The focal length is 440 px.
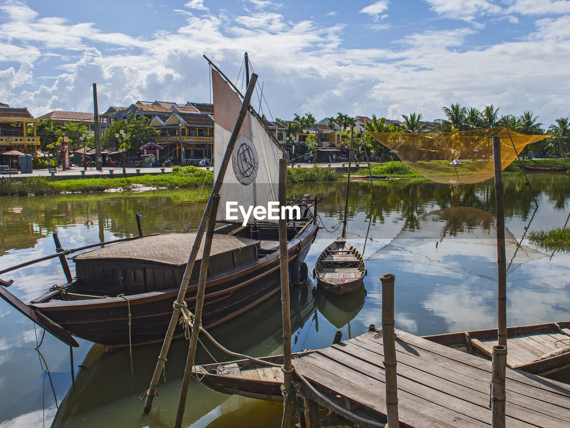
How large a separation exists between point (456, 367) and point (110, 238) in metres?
17.1

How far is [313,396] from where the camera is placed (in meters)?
5.05

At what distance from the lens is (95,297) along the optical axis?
821 centimetres

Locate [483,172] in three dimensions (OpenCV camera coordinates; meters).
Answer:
(7.31, -1.53, 15.78)

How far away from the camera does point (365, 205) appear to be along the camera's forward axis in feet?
103

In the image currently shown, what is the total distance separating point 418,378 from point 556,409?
4.64 ft

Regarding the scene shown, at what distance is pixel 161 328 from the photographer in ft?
28.6

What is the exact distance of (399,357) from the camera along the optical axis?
5540 millimetres

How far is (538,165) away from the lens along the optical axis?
204 ft

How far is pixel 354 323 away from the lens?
35.2ft

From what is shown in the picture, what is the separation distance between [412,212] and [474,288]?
620 inches

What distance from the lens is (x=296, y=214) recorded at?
57.7 ft

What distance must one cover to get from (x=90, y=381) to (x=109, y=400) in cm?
80

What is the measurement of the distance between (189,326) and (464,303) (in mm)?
7867

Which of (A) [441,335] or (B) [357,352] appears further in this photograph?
(A) [441,335]

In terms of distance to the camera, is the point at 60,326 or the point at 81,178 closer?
the point at 60,326

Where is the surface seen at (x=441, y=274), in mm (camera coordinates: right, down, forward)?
(5069, 1947, 14040)

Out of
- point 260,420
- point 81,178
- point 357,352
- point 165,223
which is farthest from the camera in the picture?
point 81,178

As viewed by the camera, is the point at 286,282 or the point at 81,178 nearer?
the point at 286,282

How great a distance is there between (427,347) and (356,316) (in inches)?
216

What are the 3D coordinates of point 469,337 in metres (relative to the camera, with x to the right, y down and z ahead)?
(3.11, 2.06, 7.25)

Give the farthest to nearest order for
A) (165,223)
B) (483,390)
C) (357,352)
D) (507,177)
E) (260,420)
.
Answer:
(507,177) > (165,223) > (260,420) > (357,352) > (483,390)

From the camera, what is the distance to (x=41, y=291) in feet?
41.1
